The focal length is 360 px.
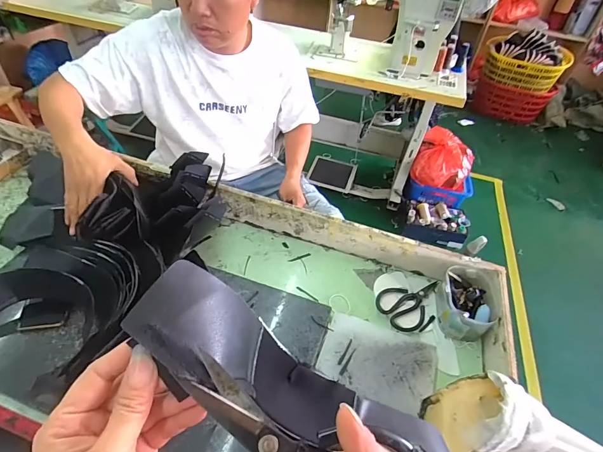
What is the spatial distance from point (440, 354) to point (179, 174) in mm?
606

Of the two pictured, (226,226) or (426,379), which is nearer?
(426,379)

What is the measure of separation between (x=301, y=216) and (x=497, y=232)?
159.5 cm

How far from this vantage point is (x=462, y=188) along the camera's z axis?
1817mm

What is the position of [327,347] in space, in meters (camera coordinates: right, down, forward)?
(0.047, 0.218, 0.641)

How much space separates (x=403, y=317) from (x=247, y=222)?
1.386 feet

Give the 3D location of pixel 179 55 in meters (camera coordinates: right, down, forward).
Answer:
(-0.303, -0.423, 0.887)

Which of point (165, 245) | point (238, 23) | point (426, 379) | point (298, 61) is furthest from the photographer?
point (298, 61)

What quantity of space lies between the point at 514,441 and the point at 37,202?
0.941m

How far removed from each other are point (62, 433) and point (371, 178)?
2.348m

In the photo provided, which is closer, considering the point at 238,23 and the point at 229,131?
the point at 238,23

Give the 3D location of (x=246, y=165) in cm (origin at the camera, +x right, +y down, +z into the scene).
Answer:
(-17.8, -19.6, 115.6)

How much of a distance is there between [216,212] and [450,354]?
20.51 inches

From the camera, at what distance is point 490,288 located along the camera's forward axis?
2.329ft

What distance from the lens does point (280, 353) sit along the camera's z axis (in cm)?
33.2

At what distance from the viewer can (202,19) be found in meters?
0.757

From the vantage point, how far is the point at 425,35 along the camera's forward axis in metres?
1.431

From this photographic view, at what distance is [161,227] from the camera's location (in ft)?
2.244

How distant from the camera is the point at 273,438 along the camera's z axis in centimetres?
22.0

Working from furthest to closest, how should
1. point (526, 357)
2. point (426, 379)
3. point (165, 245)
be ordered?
point (526, 357) > point (165, 245) > point (426, 379)

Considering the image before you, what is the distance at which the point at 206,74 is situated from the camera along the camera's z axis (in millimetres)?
903

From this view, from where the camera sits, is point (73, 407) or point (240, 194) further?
point (240, 194)

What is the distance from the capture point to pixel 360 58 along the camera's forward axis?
62.87 inches
